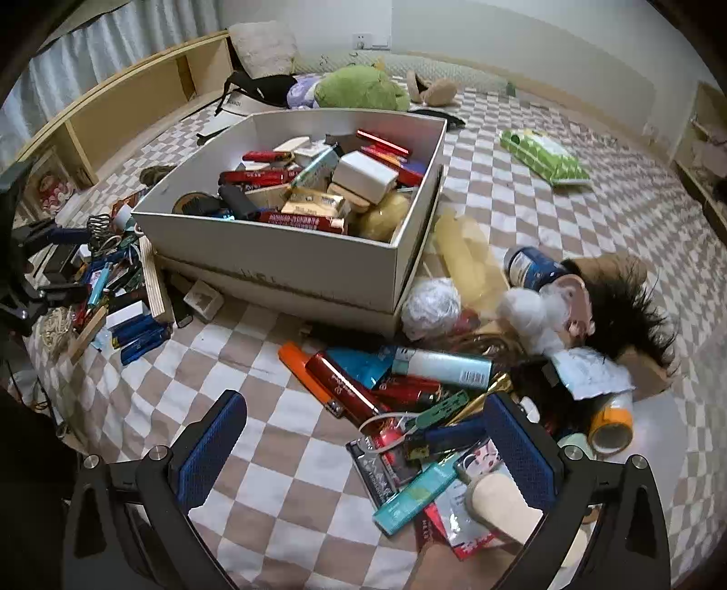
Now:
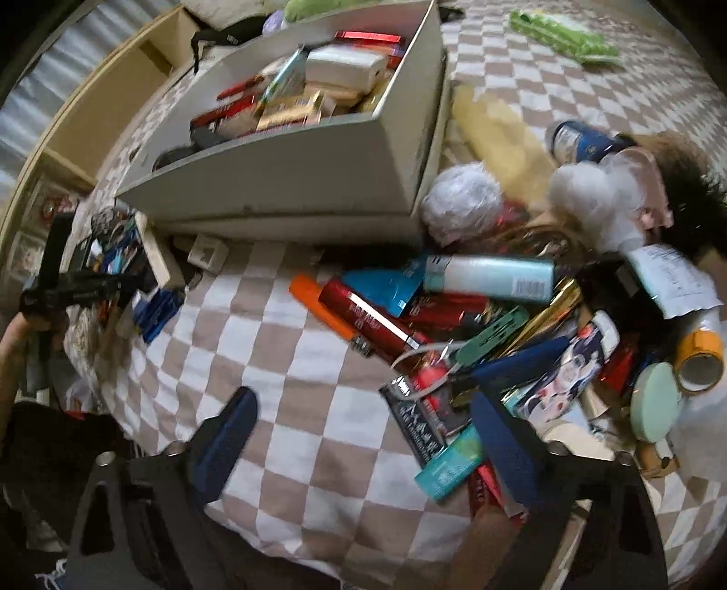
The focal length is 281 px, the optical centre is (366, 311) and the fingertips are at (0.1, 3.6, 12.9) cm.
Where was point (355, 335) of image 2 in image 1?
[331, 399]
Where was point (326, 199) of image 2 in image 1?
[330, 289]
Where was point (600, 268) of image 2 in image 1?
[528, 367]
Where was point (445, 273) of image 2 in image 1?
[410, 361]
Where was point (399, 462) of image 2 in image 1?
[358, 504]
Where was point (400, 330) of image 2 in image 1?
[368, 400]
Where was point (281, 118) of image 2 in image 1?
[307, 209]
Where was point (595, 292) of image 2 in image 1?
[523, 383]
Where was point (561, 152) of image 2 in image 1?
[515, 273]
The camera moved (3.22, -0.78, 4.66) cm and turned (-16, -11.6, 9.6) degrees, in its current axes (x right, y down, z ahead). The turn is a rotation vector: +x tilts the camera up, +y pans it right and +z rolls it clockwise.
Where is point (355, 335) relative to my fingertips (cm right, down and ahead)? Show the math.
Match in image 1: (331, 399)
Lens distortion: small
Corrected for the turn = (331, 399) rotated by (16, 11.6, -9.6) degrees = (397, 318)
Parallax in x = 397 - 355 = 42 px
Pixels from centre = 397 - 366 = 31 px
Depth = (focal length · move right - pixels from centre · move ahead) / parallax = (281 · 3.22 - 31 · 4.66) / 42 = (904.82 - 144.46) / 42 = 760.36 / 42 = 18.1 cm
Right of the camera = (x - centre x) · depth / focal length = (355 - 366) · 18.1 / 281 = -0.7 cm
Down from the camera = (y - centre y) · depth / focal length = (335 - 311) · 18.1 / 281 = 1.5 cm
Offset = (right, down, depth) - fingertips = (-0.7, 1.5, 18.1) - (0.1, 3.6, 12.9) = (-0.8, -2.1, 5.2) cm
Between the fingers? no
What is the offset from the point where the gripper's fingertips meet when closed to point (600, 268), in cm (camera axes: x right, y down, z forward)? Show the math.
Match in image 1: (528, 367)
Lens distortion: too large to triangulate
Depth ≈ 12.5 cm
Right of the camera ≈ 14.2 cm
Down from the camera ≈ -2.6 cm
Offset = (right, down, depth) - fingertips = (14.2, -2.6, 12.5) - (0.1, 3.6, 12.9) = (14.1, -6.2, -0.4) cm
Between the fingers? no
